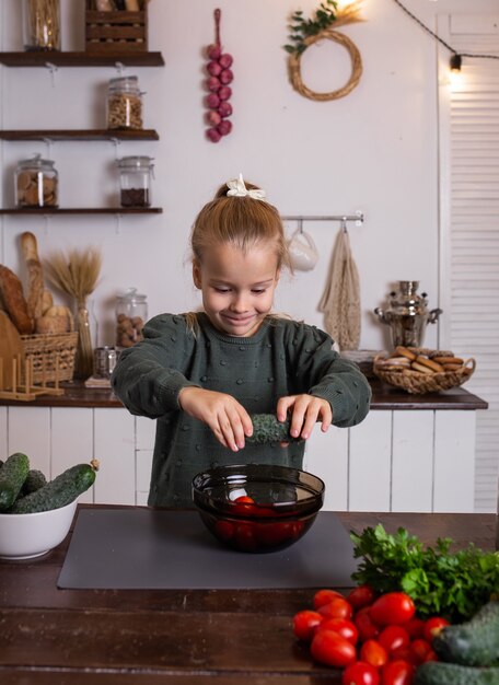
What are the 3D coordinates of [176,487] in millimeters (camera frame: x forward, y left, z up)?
(1510, 136, -270)

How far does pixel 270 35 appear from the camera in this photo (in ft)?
9.29

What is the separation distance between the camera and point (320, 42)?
2.83 m

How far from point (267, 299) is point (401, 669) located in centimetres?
77

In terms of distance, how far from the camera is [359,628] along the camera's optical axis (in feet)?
2.84

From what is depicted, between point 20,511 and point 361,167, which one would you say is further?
point 361,167

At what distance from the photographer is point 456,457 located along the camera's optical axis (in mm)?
2438

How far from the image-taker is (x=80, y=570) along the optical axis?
107 centimetres

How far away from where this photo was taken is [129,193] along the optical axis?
279cm

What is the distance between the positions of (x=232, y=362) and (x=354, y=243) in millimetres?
1437

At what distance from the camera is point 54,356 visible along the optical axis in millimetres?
2605

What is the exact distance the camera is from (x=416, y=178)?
290 centimetres

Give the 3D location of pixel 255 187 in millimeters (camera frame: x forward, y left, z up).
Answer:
(1578, -12, 302)

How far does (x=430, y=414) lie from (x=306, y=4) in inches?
58.2

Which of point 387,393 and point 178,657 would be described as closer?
point 178,657

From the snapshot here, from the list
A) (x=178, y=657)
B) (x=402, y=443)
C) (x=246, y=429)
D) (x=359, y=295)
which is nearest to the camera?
(x=178, y=657)

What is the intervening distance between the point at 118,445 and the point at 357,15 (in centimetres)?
168

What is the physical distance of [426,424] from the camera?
7.95 feet

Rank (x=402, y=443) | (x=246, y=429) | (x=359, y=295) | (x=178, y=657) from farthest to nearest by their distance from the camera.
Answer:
(x=359, y=295) → (x=402, y=443) → (x=246, y=429) → (x=178, y=657)

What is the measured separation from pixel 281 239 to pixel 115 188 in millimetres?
1570

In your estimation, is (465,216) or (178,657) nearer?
(178,657)

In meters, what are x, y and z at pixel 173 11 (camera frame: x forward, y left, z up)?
(2.81, 0.26, 1.15)

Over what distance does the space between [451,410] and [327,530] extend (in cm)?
127
